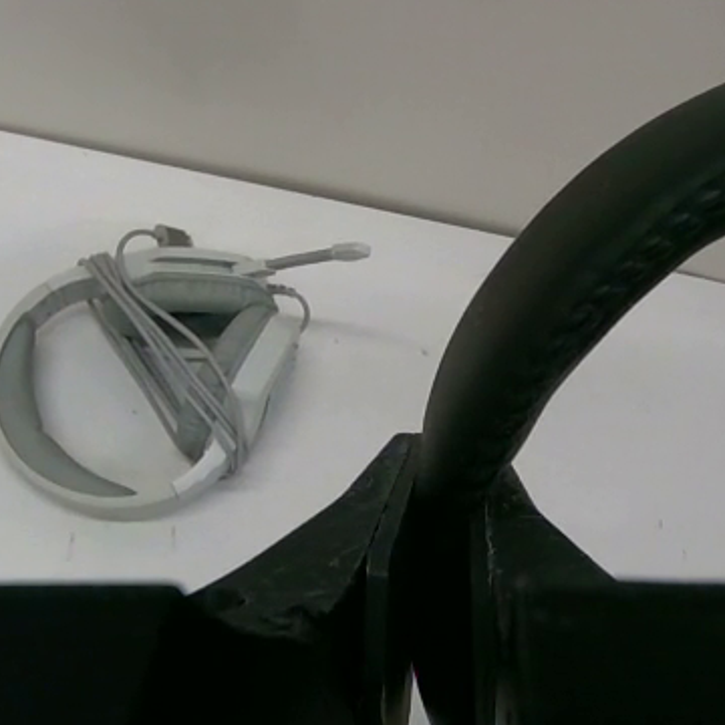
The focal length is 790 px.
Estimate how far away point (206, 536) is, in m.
0.560
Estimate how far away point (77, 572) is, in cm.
51.4
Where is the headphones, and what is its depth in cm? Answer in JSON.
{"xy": [208, 301], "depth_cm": 53.6}
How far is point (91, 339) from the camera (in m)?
0.579
